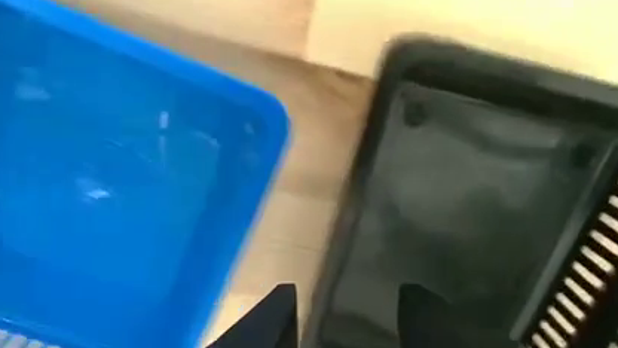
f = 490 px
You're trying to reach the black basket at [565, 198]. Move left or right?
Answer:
From the hand's current position, the black basket at [565, 198] is to the right.
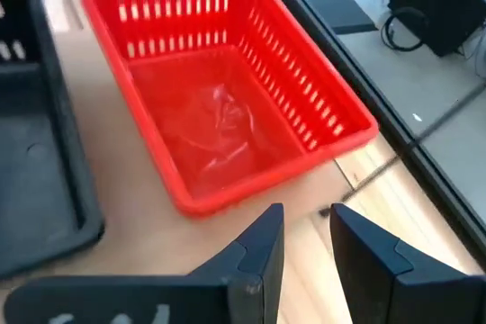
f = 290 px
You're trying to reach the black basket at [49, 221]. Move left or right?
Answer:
From the hand's current position, the black basket at [49, 221] is to the left.
